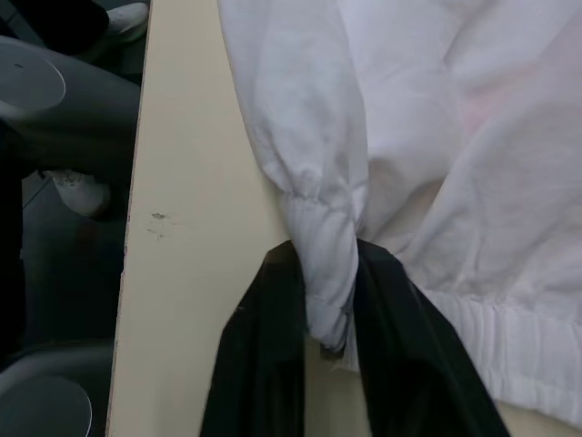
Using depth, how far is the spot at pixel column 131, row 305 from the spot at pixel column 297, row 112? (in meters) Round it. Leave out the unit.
0.07
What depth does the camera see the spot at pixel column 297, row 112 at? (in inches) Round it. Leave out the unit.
4
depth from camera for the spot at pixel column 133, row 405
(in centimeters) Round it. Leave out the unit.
9
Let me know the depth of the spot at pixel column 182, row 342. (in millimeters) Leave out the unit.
97
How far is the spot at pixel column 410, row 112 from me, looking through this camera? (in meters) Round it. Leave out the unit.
0.10
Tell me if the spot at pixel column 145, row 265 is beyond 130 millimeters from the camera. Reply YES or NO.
NO.
